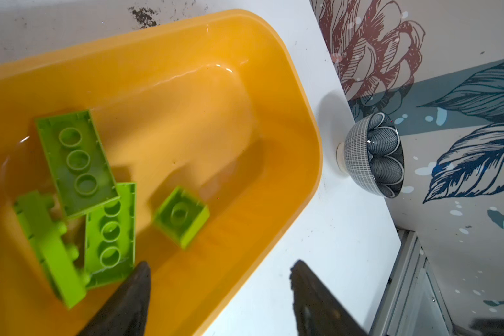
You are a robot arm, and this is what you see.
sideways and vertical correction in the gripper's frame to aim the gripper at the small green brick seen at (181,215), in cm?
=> Left 3.0 cm, then down 4.1 cm
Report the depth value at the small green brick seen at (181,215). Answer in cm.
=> 18.1 cm
